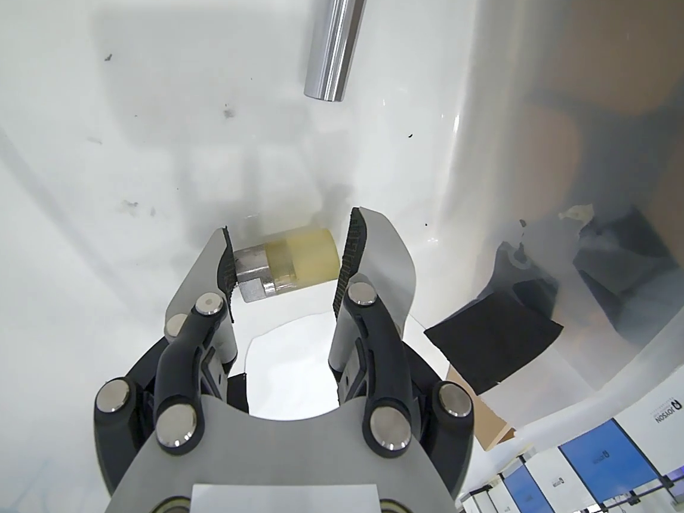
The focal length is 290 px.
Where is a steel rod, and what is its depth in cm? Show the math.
Position in the image: (344, 2)
Endpoints: (316, 4), (362, 14)
Apparent size = √((362 − 316)² + (14 − 4)²) = 47 px
Actual size ≈ 1.4 cm
Distance = focal length × actual size ÷ apparent size = 290 × 1.4 ÷ 47 = 8.6 cm
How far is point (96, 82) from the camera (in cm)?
8.9
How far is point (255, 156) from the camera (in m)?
0.113
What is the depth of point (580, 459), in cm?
304.9
